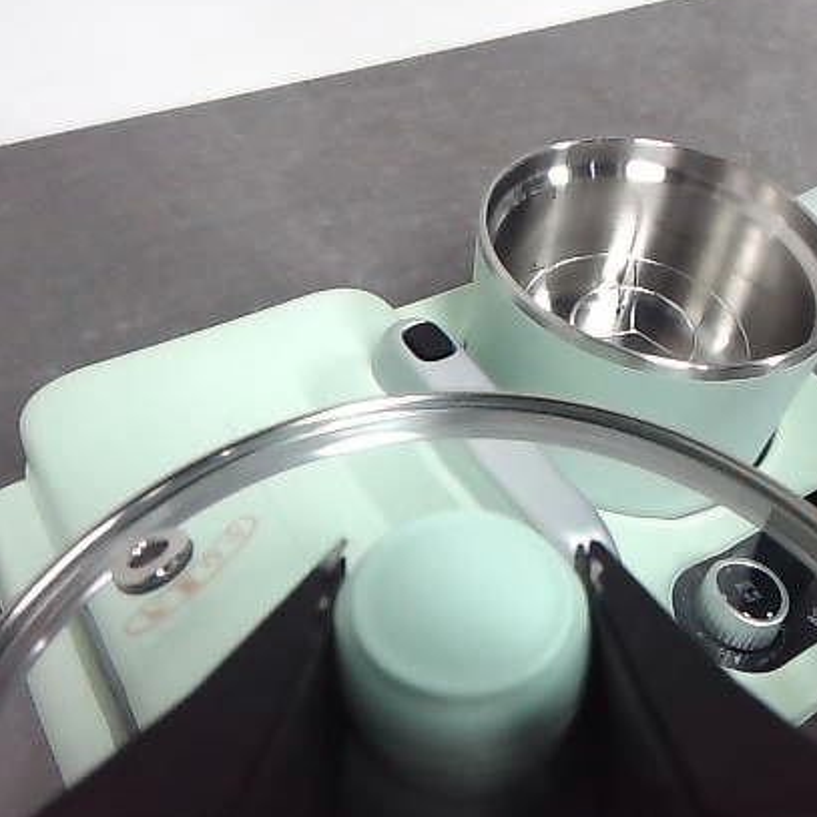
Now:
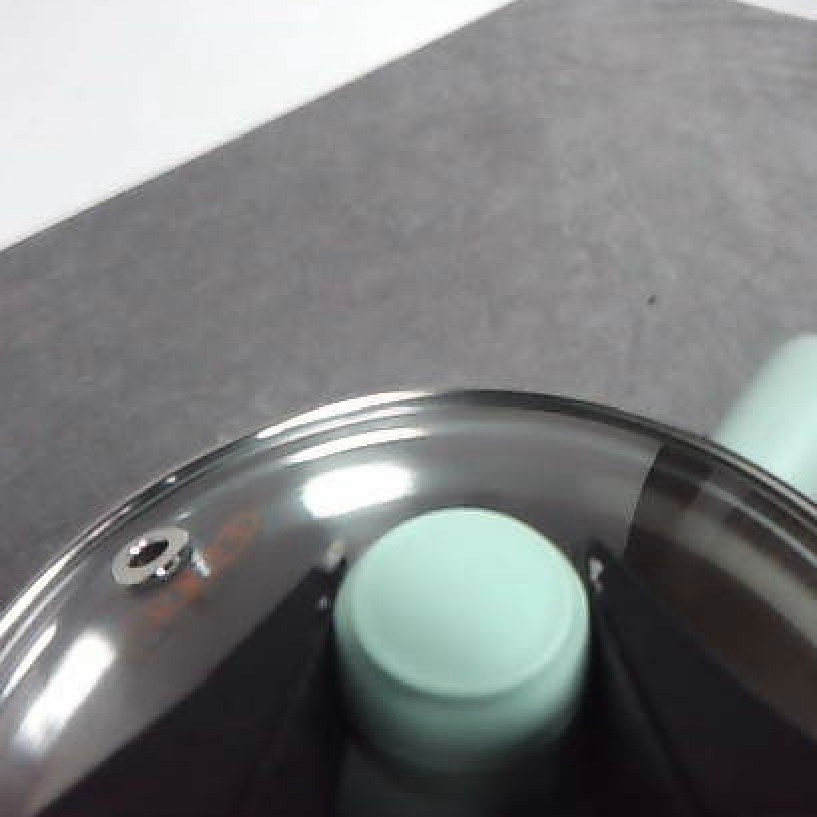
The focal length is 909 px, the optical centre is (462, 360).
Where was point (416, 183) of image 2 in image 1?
[649, 87]
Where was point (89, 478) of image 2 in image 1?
[434, 192]
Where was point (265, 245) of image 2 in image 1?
[545, 100]
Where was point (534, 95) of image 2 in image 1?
[747, 50]
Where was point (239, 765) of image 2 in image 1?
on the gripper
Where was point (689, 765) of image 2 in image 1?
on the gripper
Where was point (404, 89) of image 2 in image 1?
[654, 24]
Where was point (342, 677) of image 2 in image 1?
on the gripper
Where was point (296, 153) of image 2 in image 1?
[573, 49]
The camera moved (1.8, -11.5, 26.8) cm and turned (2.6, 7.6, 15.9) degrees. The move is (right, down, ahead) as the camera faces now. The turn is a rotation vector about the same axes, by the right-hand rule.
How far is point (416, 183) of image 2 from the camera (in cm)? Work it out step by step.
Match in image 1: (649, 87)
Lens distortion: small
Without the rotation = (649, 87) rotated by (-2.6, -7.6, -15.9) degrees = (452, 111)
Shift in y = 111 - 183 = -72 px
Pixels from centre = 111 - 360 = -249 px
Depth = (focal length * move down - pixels from centre * move ahead) / shift = (909 * (-11.5) - (-249) * 26.8) / (-72) = (-10453.5 - (-6673.2)) / (-72) = -3780.3 / (-72) = 52.5 cm
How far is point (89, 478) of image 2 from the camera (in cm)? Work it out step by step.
Match in image 1: (434, 192)
Lens distortion: small
Without the rotation = (434, 192) rotated by (-2.6, -7.6, -15.9) degrees = (274, 262)
Shift in y = 262 - 478 = -216 px
Pixels from centre = 262 - 360 = -98 px
Depth = (focal length * move down - pixels from centre * move ahead) / shift = (909 * (-11.5) - (-98) * 26.8) / (-216) = (-10453.5 - (-2626.4)) / (-216) = -7827.1 / (-216) = 36.2 cm
